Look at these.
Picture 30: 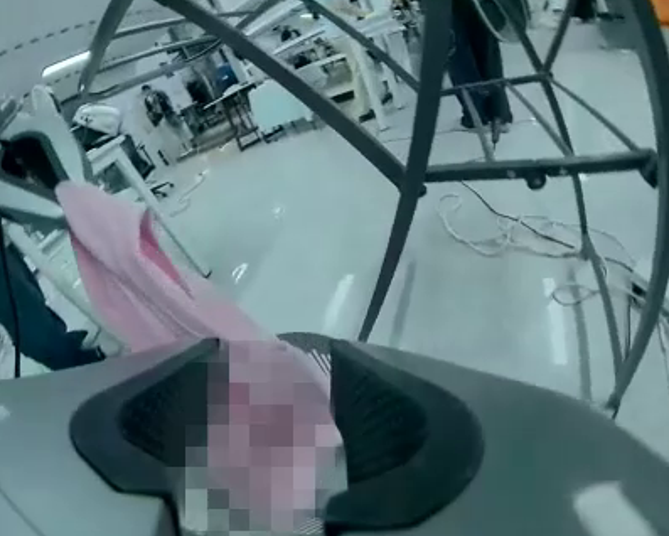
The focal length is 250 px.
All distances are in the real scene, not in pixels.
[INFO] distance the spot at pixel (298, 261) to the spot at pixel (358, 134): 0.860 metres
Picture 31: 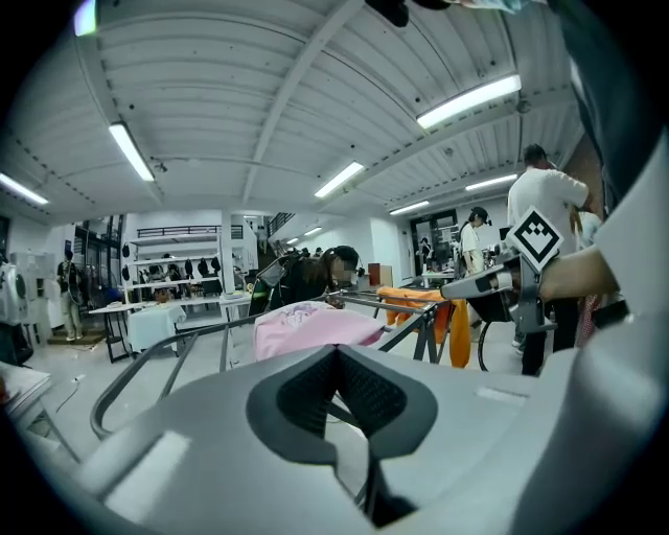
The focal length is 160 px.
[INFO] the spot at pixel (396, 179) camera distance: 3.143 metres
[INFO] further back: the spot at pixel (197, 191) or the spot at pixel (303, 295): the spot at pixel (197, 191)
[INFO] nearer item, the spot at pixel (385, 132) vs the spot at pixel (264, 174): the spot at pixel (385, 132)
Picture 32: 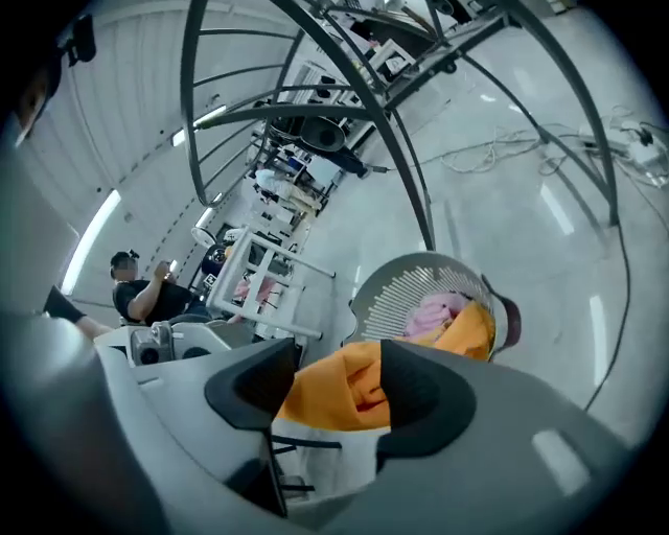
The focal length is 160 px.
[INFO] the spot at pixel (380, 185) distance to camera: 1.310 metres
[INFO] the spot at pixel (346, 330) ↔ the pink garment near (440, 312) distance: 0.593 metres
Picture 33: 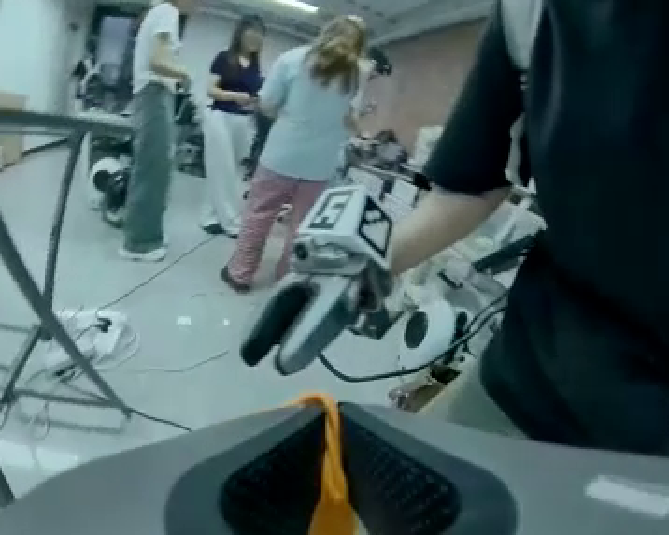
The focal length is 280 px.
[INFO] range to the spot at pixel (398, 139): 3.073 metres
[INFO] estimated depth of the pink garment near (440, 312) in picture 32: 0.375 metres
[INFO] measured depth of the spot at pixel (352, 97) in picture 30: 3.031 metres
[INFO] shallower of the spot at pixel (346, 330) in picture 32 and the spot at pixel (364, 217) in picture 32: the spot at pixel (346, 330) in picture 32
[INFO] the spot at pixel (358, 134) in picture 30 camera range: 0.234 metres
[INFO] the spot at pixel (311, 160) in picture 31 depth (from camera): 2.375 metres
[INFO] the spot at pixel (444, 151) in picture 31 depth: 2.057 metres
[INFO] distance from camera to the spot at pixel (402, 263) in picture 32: 0.376 metres
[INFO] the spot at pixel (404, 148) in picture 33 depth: 2.898 metres
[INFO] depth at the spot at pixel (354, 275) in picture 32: 1.048 metres
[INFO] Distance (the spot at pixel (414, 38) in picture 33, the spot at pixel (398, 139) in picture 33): 1.469 metres
